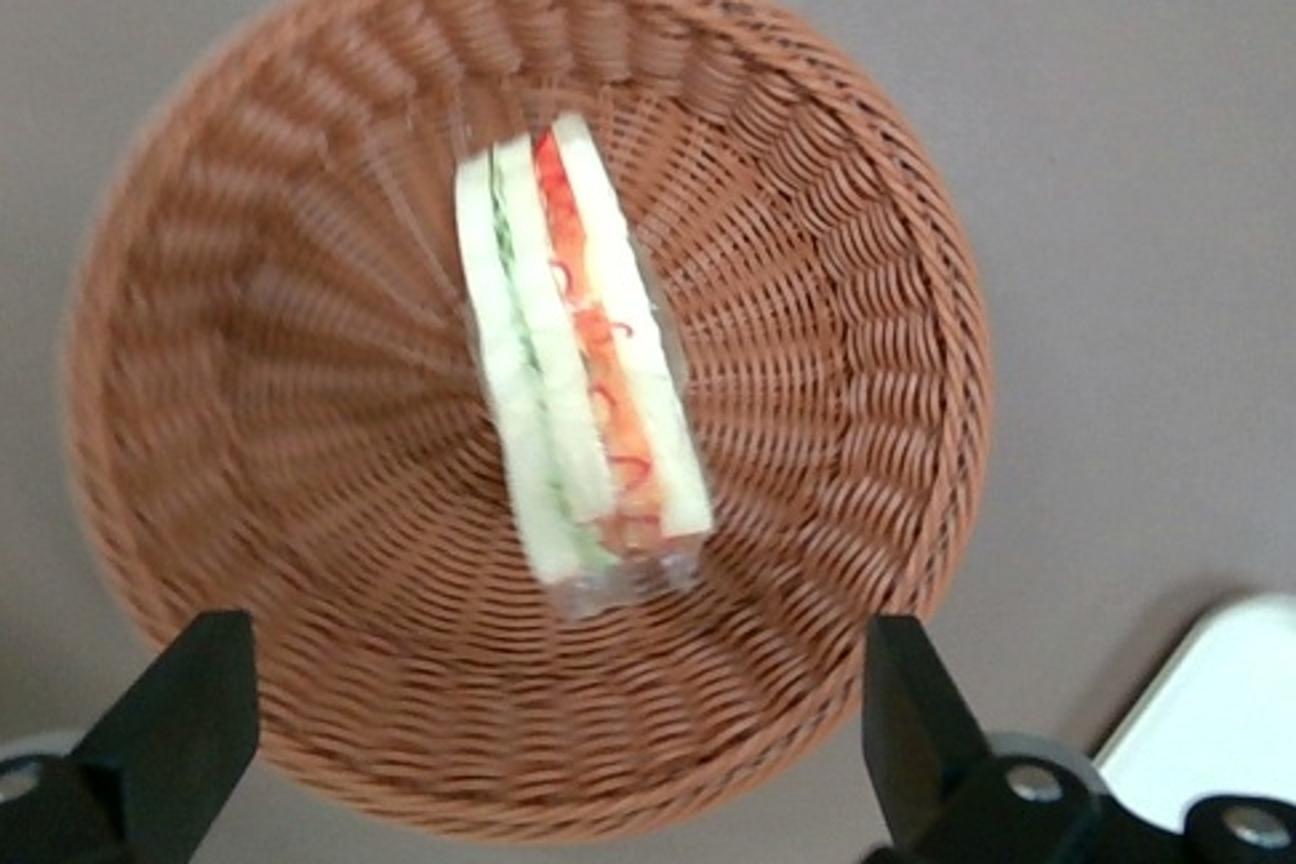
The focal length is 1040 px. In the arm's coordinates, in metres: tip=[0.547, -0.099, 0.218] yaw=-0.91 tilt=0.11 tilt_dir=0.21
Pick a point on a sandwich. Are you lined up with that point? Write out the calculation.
Sandwich: pixel (580, 369)
Spot straight below the gripper: (576, 483)
Offset right in the image ≈ 0.002 m
Offset up in the image ≈ 0.027 m
Image right, in the arm's axes = (cos(yaw), sin(yaw)) = (cos(-0.91), sin(-0.91)) = (0.614, -0.790)
Image up, in the arm's axes = (-sin(yaw), cos(yaw)) = (0.790, 0.614)
Move = offset right · image right + offset up · image up = 0.002 · (0.614, -0.790) + 0.027 · (0.790, 0.614) = (0.023, 0.015) m
Target = tip + move = (0.547, -0.099) + (0.023, 0.015) = (0.570, -0.084) m
Length of the move = √(0.023² + 0.015²) = 0.027 m
Lined up (within 0.02 m)? 0.027 ≥ 0.02, so no
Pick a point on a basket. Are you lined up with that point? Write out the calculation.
Basket: pixel (265, 449)
Spot straight below the gripper: (576, 483)
Offset right in the image ≈ -0.112 m
Offset up in the image ≈ -0.013 m, ignoring height (the point only appears above the landing spot because of the viewpoint)
Image right, in the arm's axes = (cos(yaw), sin(yaw)) = (cos(-0.91), sin(-0.91)) = (0.614, -0.790)
Image up, in the arm's axes = (-sin(yaw), cos(yaw)) = (0.790, 0.614)
Move = offset right · image right + offset up · image up = -0.112 · (0.614, -0.790) + (-0.013) · (0.790, 0.614) = (-0.079, 0.080) m
Target = tip + move = (0.547, -0.099) + (-0.079, 0.080) = (0.468, -0.019) m
Length of the move = √((-0.079)² + 0.080²) = 0.112 m
Lined up (within 0.02 m)? 0.112 ≥ 0.02, so no
